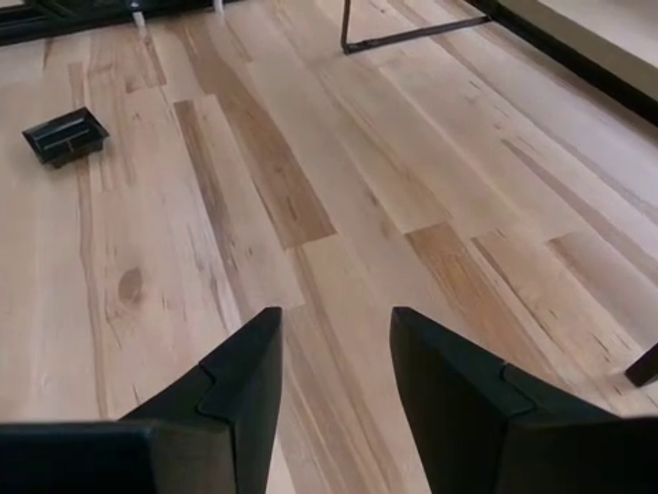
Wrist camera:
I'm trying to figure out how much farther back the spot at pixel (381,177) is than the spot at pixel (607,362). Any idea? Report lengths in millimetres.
Approximately 104 mm.
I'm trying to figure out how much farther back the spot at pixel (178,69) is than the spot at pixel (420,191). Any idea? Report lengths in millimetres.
Approximately 126 mm.
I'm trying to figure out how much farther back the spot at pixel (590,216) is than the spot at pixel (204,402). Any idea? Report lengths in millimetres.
Approximately 288 mm.
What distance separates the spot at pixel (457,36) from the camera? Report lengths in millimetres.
About 535 mm.
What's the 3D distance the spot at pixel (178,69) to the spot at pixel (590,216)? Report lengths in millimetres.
I get 433 mm.
